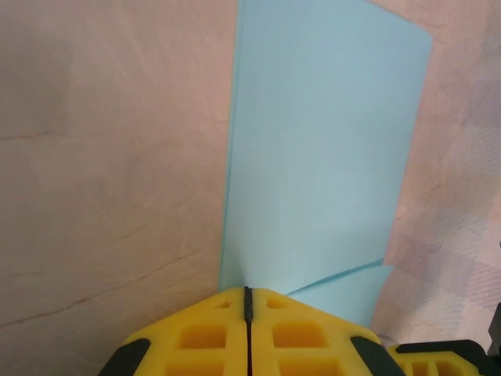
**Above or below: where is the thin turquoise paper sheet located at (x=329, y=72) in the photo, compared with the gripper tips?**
Above.

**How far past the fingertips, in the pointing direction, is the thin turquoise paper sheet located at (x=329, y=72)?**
Approximately 3.4 cm.

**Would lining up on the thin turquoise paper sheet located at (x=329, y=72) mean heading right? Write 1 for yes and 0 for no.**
1

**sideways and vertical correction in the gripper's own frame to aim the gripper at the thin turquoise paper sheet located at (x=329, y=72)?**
2.6 cm right and 6.3 cm up.

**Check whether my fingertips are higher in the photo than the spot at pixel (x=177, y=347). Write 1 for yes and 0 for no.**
1.

